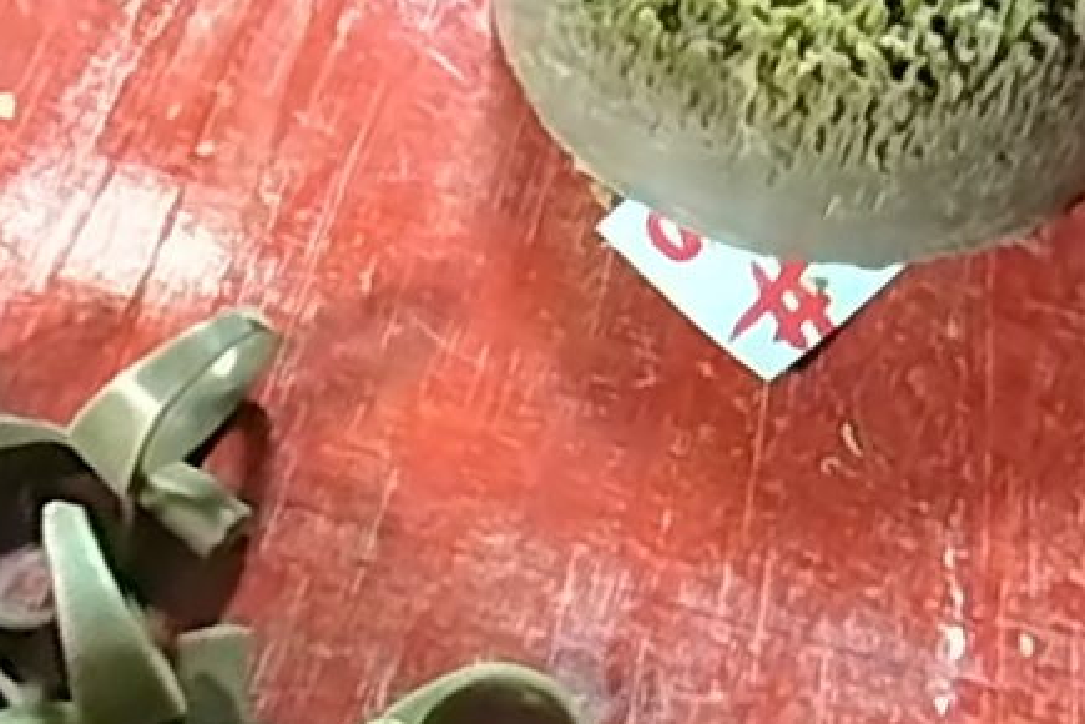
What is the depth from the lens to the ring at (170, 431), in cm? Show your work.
Opposite edges: (115, 496), (277, 334)
Actual span across the line of sight ≈ 3.1 cm
Apparent span = √((277 - 115)² + (496 - 334)²) = 229 px
Focal length ≈ 1450 px
Distance = focal length × actual span / apparent span = 1450 × 3.1 / 229 = 19.6 cm
